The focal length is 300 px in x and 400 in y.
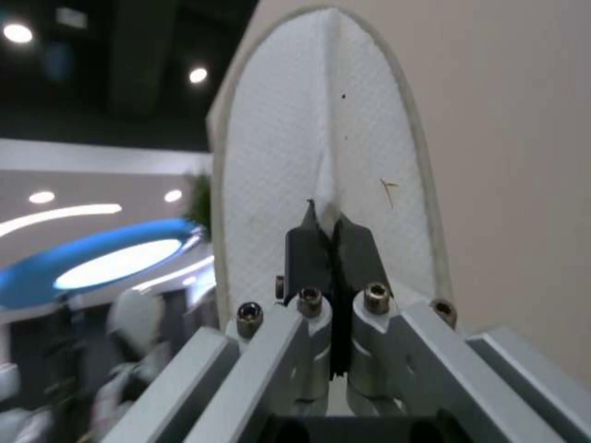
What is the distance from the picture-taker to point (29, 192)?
11.348 ft

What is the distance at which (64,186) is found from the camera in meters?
3.630

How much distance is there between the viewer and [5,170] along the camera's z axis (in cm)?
320.4

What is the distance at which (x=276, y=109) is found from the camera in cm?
17.8

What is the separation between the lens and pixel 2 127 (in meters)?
3.101

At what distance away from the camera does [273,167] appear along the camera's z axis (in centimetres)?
16.9

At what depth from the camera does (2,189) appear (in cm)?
329.5
